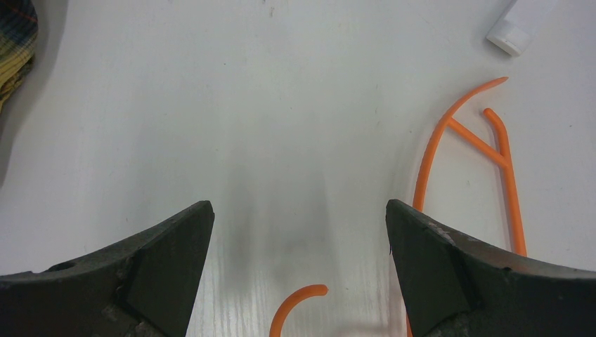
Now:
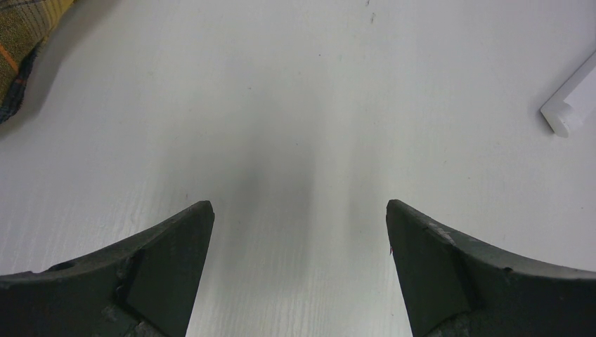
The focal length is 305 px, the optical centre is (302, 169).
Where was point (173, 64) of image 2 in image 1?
[97, 115]
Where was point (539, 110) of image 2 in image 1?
[485, 38]
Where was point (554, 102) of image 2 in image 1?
[498, 24]
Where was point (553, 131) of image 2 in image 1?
[508, 54]
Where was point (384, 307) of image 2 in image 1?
[335, 283]
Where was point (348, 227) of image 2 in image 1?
[281, 214]
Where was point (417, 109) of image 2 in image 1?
[335, 81]
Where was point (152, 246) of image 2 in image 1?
on the gripper
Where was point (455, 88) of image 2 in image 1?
[376, 48]
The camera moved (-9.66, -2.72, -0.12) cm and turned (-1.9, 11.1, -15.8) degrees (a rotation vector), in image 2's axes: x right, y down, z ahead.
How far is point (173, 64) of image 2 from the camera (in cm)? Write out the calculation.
In image 1: (97, 115)
Lens distortion: small
Without the rotation = (97, 115) rotated by (1.9, -11.1, 15.8) degrees = (25, 22)
Shift in x = 25 − 173 = -148 px
Pixels from centre = 25 − 302 = -277 px
Depth = (focal length × move right − pixels from centre × move ahead) ÷ shift = (305 × (-9.66) − (-277) × (-0.12)) ÷ (-148) = (-2946.3 − 33.24) ÷ (-148) = -2979.54 ÷ (-148) = 20.1 cm
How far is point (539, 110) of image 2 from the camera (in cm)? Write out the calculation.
In image 1: (485, 38)
Lens distortion: small
Without the rotation = (485, 38) rotated by (1.9, -11.1, 15.8) degrees = (441, 82)
Shift in x = 441 − 539 = -98 px
Pixels from centre = 441 − 302 = 139 px
Depth = (focal length × move right − pixels from centre × move ahead) ÷ shift = (305 × (-9.66) − 139 × (-0.12)) ÷ (-98) = (-2946.3 − (-16.68)) ÷ (-98) = -2929.62 ÷ (-98) = 29.9 cm
